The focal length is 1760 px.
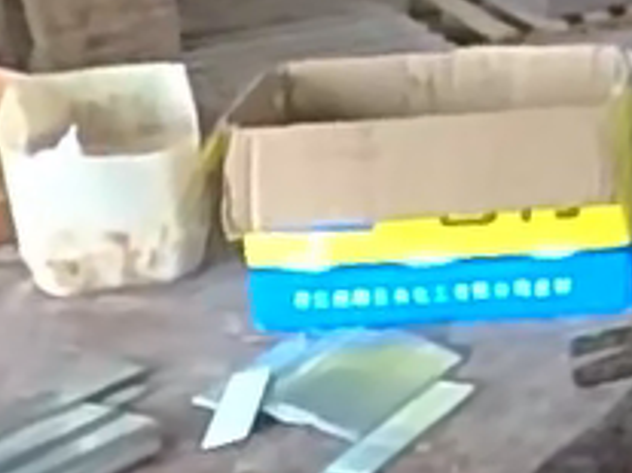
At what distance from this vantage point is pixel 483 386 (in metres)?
1.009

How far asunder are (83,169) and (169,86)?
17.1cm

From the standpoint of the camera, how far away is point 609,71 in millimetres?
1085

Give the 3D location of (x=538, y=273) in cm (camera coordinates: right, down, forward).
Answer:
(13.6, 2.2, 107.0)

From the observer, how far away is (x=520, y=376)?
1.016 meters

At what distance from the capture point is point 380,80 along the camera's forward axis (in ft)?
3.919

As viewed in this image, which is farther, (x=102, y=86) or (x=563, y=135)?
(x=102, y=86)

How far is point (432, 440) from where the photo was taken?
3.132 ft

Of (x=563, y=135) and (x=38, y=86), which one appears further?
(x=38, y=86)

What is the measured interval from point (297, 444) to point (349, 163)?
0.583ft

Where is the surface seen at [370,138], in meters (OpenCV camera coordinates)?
(0.033, -0.058, 1.049)

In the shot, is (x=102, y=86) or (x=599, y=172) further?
(x=102, y=86)

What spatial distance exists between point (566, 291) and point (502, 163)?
100mm

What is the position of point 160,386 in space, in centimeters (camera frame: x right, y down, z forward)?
(-9.4, 9.1, 108.1)

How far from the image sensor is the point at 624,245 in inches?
41.24

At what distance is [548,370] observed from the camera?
39.79 inches

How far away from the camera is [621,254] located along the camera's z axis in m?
1.063

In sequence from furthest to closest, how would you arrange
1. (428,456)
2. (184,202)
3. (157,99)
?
(157,99), (184,202), (428,456)

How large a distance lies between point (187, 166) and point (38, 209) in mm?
110

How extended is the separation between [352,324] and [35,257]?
0.253m

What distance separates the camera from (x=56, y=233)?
1206 millimetres

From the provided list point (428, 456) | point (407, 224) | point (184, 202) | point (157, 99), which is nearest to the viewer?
point (428, 456)

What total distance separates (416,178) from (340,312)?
119 millimetres
